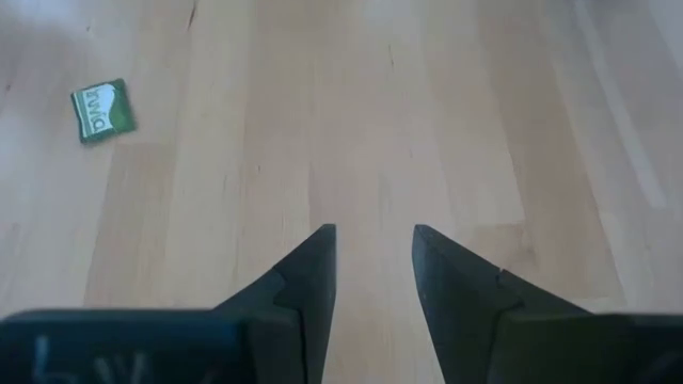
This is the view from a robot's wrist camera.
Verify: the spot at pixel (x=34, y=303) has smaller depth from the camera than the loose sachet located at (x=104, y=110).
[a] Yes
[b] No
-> [a] Yes
